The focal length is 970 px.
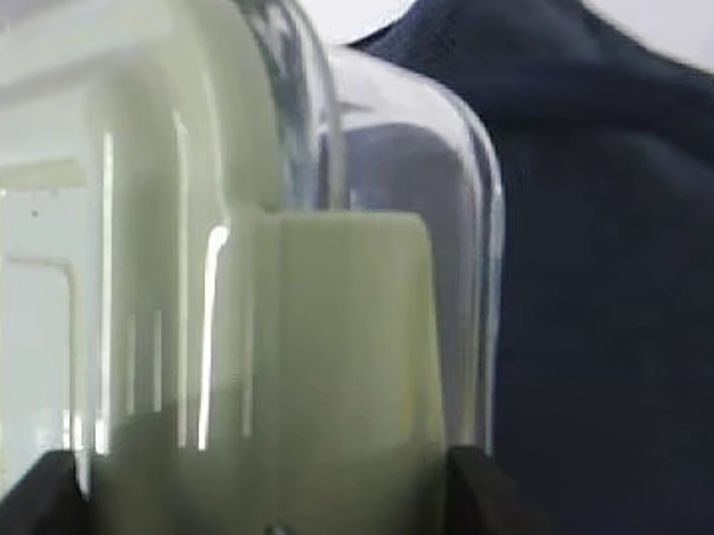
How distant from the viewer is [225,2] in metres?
0.10

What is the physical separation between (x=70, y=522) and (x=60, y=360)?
0.02 m

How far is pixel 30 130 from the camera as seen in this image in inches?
4.65

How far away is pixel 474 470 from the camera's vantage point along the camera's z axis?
10.9 cm

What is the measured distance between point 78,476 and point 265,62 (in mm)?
49

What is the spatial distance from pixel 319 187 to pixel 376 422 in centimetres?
2.6

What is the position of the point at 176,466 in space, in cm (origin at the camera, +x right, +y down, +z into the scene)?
(-1.9, 2.1, 10.0)

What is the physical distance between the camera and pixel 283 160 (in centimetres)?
10.1

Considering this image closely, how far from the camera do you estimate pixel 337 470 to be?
0.327 ft

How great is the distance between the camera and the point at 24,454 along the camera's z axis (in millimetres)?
124

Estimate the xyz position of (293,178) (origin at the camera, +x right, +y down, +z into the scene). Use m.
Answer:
(-0.007, -0.009, 0.101)

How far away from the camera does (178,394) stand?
9.9 cm

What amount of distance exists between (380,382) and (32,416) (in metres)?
0.05

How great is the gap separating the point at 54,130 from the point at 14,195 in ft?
0.06

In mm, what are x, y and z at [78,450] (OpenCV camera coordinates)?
(-32, 21, 110)

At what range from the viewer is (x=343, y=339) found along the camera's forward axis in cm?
10.0

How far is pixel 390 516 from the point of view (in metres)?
0.10
